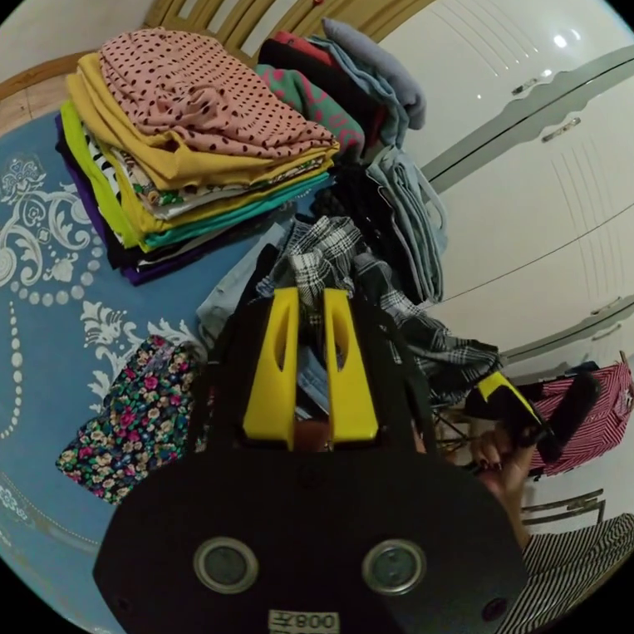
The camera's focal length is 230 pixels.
What's the extra depth of point 463,238 beyond point 438,154?

30.4 cm

What is the Euclidean distance between point 438,154 and point 220,316?

152.0 cm

Would you say point 509,292 sits under 70 cm away from the camera? True or false?

False

If you stretched a string from point 463,238 straight to point 280,190, how long would it be?

147.3 cm

